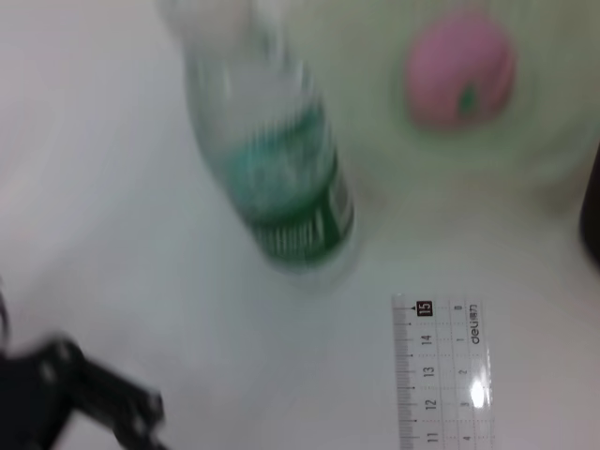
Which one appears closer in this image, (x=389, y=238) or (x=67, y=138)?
(x=389, y=238)

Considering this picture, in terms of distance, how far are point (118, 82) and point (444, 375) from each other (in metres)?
0.33

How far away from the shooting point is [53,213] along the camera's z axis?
40.1 centimetres

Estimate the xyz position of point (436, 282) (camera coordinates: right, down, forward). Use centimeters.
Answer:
(7.0, 3.0, 30.8)

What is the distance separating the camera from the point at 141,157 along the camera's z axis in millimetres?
404

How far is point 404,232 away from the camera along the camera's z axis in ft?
1.07

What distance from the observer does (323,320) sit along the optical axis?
12.35 inches

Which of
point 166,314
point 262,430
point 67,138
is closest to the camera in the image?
point 262,430

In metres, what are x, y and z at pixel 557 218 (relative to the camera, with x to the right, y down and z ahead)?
(0.134, -0.004, 0.307)

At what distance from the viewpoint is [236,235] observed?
1.162 feet

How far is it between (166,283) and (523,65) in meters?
0.25

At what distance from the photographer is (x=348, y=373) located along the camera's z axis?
29.7cm

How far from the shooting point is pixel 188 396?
313 mm

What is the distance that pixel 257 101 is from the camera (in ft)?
0.71

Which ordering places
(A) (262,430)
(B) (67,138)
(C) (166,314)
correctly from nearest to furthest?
(A) (262,430) → (C) (166,314) → (B) (67,138)

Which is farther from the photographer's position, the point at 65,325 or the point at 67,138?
the point at 67,138

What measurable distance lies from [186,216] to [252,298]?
0.08 metres

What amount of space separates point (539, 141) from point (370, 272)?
0.12 m

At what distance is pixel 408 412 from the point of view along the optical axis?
0.28 metres

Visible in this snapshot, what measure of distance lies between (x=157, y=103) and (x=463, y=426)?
30.3cm

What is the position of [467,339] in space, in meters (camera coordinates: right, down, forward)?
(0.082, 0.058, 0.289)

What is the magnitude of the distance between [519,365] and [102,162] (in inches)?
12.00
